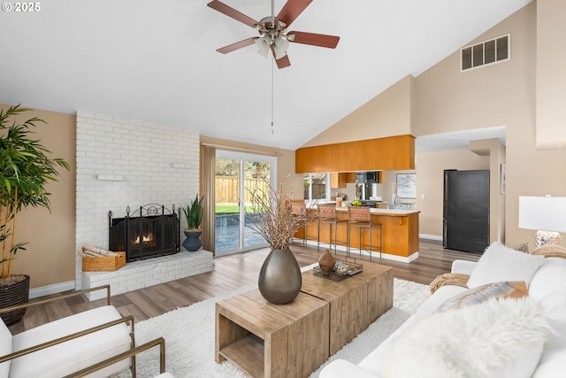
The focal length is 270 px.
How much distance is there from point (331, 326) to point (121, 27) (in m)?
3.41

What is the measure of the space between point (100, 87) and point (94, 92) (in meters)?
0.13

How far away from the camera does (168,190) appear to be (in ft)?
14.7

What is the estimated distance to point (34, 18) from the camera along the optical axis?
7.91 ft

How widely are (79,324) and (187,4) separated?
294cm

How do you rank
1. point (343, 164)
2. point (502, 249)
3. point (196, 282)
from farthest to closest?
point (343, 164)
point (196, 282)
point (502, 249)

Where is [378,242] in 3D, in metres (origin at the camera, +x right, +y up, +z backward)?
(1.93, -1.07, -5.36)

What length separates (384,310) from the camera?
9.24 feet

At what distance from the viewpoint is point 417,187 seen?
7414 millimetres

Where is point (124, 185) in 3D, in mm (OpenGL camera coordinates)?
(-2376, 53, -3996)

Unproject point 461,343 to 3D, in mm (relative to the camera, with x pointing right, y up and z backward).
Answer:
(604, -525, -905)

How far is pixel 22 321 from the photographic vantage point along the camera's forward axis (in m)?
2.75

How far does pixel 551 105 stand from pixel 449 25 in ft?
6.10

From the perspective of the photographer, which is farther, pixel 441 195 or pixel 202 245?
pixel 441 195

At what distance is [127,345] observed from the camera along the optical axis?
5.67 ft

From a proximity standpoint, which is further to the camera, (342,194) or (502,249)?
(342,194)

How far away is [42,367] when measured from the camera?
57.0 inches

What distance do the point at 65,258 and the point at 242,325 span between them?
3.21 meters

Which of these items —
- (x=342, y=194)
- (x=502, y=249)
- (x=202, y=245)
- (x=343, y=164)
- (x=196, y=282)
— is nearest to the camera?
(x=502, y=249)

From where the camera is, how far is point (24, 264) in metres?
3.32

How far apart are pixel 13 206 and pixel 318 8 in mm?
4143

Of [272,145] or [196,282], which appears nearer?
[196,282]

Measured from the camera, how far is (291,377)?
177cm
